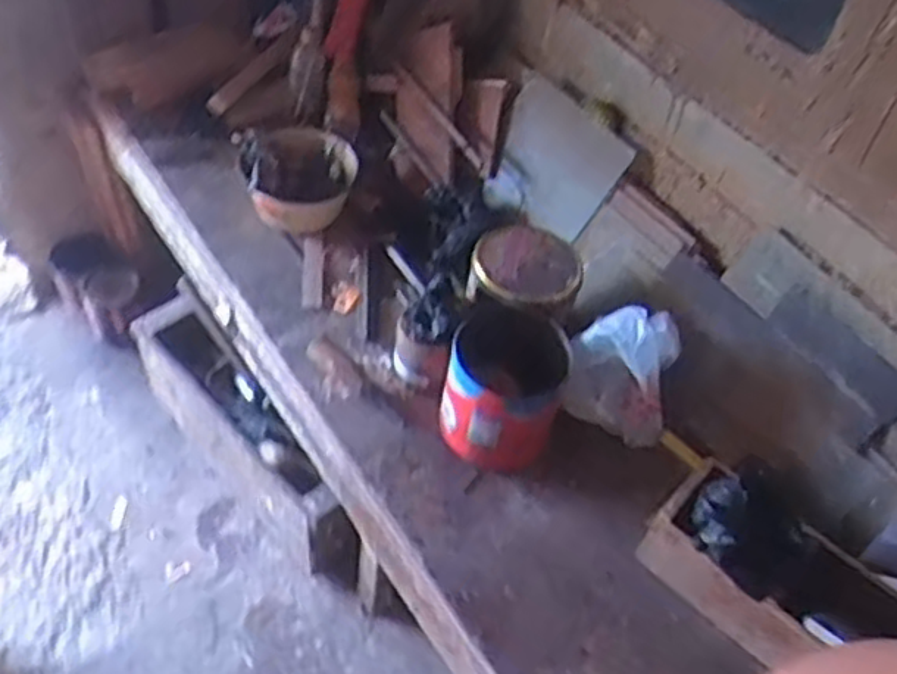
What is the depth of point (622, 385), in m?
1.14
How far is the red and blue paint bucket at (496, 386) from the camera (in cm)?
115.0
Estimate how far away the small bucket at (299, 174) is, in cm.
139.8
